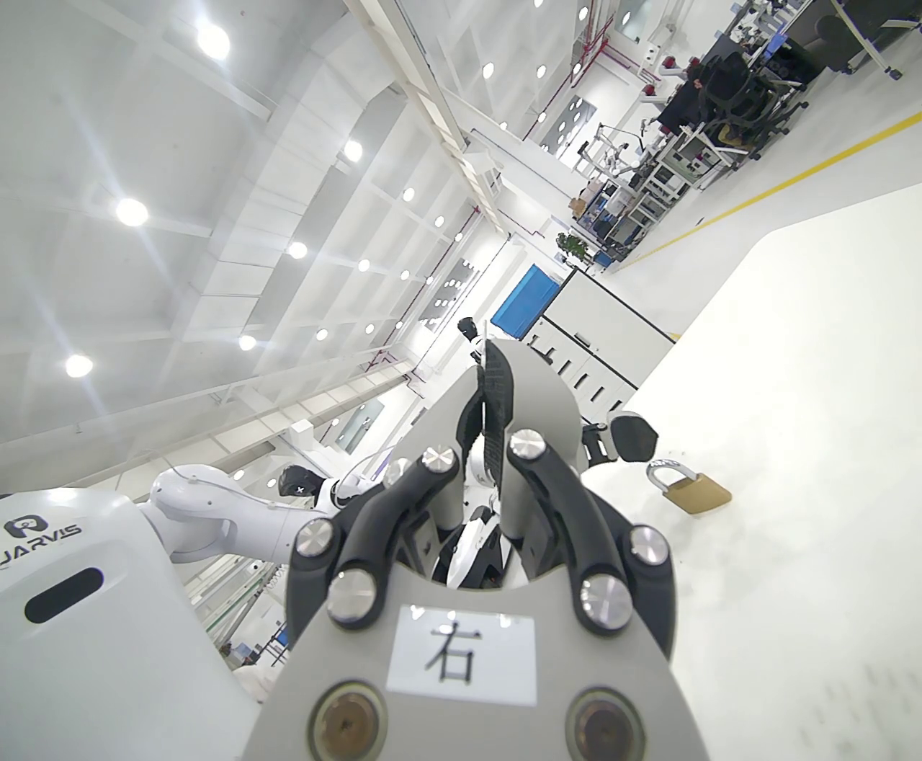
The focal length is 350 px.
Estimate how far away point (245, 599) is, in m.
4.473
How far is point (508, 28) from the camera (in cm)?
392.4
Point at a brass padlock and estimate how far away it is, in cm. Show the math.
Location: (696, 492)
Edges: (650, 462), (715, 506)
Span in pixels = √((715 - 650)² + (506 - 462)²) = 78 px
Real span ≈ 6.3 cm
Depth = focal length × real span / span in pixels = 350 × 6.3 / 78 = 28.3 cm
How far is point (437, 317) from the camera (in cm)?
613.1
